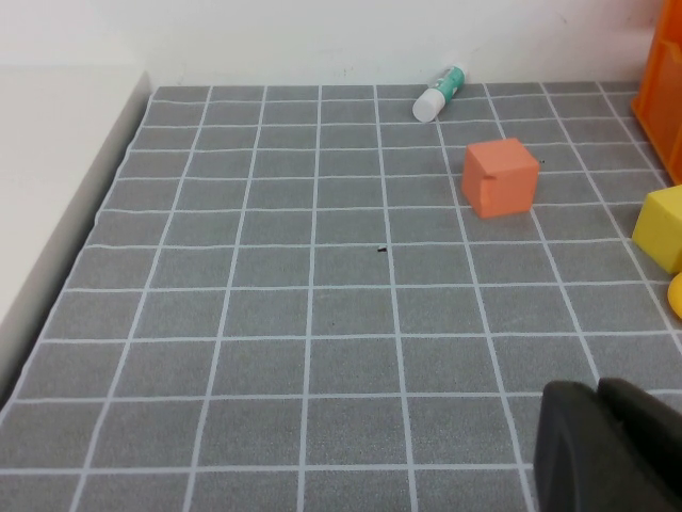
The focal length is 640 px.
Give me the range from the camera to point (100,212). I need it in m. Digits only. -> 0.446
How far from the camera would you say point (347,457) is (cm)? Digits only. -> 29.8
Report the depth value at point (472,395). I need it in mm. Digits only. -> 324
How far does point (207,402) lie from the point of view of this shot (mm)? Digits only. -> 322
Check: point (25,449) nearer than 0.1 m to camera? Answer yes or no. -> No.
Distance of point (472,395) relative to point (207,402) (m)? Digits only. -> 0.133
